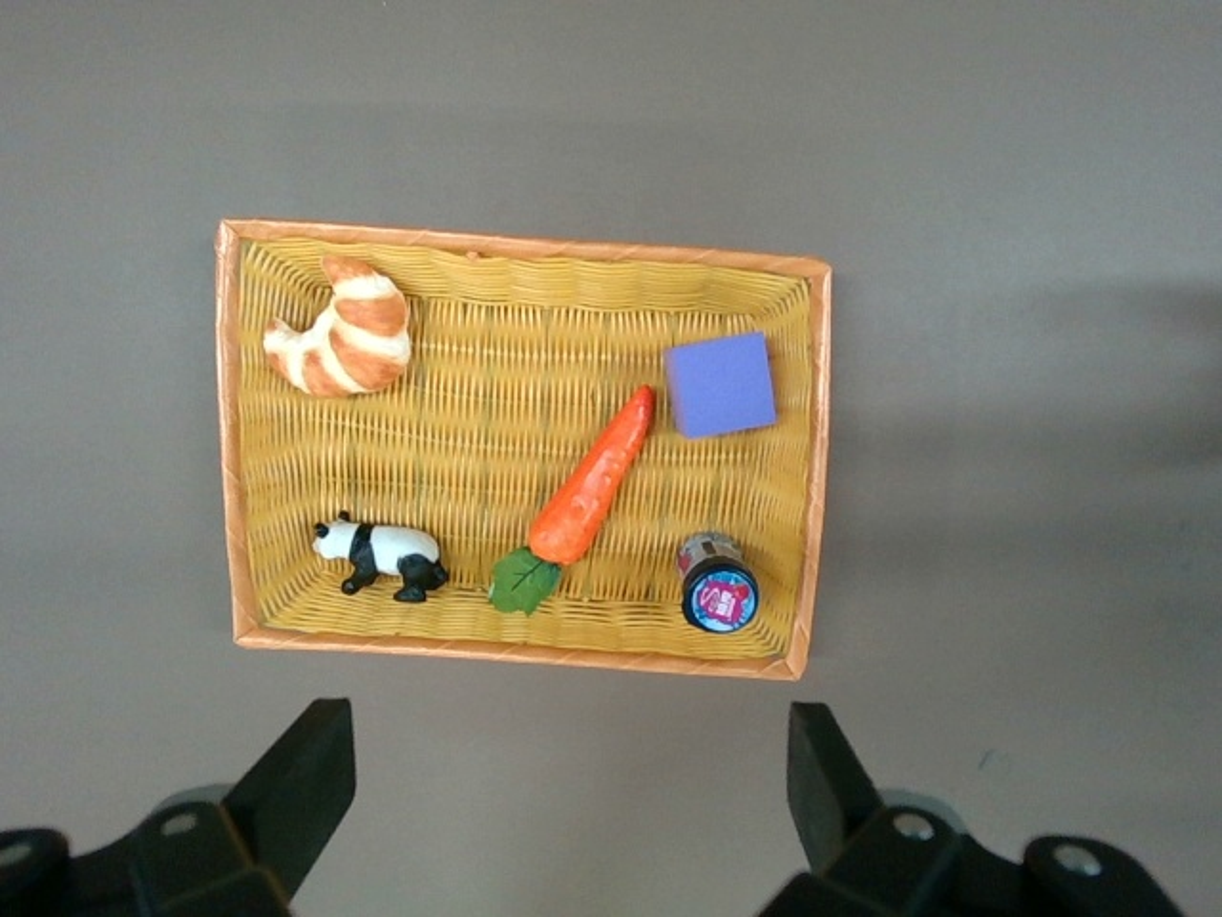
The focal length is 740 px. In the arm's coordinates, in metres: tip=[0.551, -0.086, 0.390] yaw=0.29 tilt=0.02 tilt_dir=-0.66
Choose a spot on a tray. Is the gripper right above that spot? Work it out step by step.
Tray: at (818, 476)
Spot straight below the gripper: (597, 503)
Error right in the image ≈ 0.146 m
Error up in the image ≈ 0.019 m
Image right, in the arm's axes = (cos(yaw), sin(yaw)) = (cos(0.29), sin(0.29)) = (0.958, 0.286)
Image up, in the arm's axes = (-sin(yaw), cos(yaw)) = (-0.286, 0.958)
Move = error right × image right + error up × image up = 0.146 × (0.958, 0.286) + 0.019 × (-0.286, 0.958) = (0.134, 0.060) m
Target = tip + move = (0.551, -0.086) + (0.134, 0.060) = (0.685, -0.026) m
Distance to move = √(0.134² + 0.060²) = 0.147 m
Lined up (within 0.02 m)? 0.147 ≥ 0.02, so no
